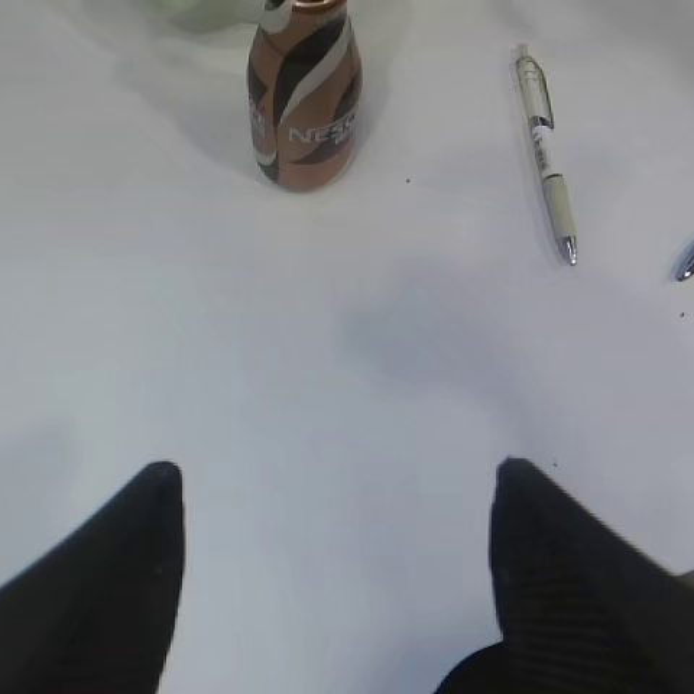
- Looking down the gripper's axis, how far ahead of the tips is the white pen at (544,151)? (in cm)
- 32.9 centimetres.
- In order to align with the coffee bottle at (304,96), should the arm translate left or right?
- Pretty sure it's left.
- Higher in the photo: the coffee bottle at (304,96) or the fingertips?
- In the photo, the coffee bottle at (304,96) appears higher than the fingertips.
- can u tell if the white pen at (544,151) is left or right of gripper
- Easy: right.
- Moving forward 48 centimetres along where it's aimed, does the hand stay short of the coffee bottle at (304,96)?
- no
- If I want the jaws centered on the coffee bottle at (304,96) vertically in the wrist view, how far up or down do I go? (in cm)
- Roughly 5.3 centimetres up.
